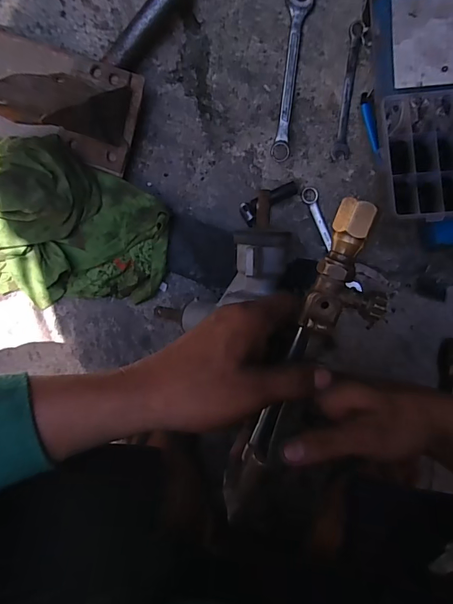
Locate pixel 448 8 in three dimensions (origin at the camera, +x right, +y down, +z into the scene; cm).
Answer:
(24.7, -32.7, 42.5)

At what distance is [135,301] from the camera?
589 mm

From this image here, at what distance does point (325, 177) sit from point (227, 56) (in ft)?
0.687

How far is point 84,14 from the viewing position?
0.587m

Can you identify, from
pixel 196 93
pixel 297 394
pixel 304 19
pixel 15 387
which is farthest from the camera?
pixel 196 93

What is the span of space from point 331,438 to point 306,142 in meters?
0.413

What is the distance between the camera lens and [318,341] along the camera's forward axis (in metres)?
0.259

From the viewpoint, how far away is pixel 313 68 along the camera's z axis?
0.502 m

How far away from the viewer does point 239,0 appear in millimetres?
508

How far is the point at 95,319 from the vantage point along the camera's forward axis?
2.004 feet

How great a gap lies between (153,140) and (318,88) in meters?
0.240

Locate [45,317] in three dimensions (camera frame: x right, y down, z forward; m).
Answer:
(-0.283, 0.024, 0.622)

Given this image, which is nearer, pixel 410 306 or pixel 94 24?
pixel 410 306

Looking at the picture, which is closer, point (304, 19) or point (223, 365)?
point (223, 365)

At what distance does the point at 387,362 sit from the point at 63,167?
1.671 feet

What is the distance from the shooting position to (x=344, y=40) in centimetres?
49.2

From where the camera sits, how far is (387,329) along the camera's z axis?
53.2 cm

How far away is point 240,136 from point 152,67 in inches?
6.51

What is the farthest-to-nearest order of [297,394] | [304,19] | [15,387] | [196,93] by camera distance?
[196,93]
[304,19]
[297,394]
[15,387]

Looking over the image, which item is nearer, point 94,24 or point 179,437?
point 179,437

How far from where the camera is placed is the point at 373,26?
0.436 meters

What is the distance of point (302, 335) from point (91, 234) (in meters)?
0.411

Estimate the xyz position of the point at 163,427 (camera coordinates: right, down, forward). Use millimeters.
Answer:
(-36, 72, 224)
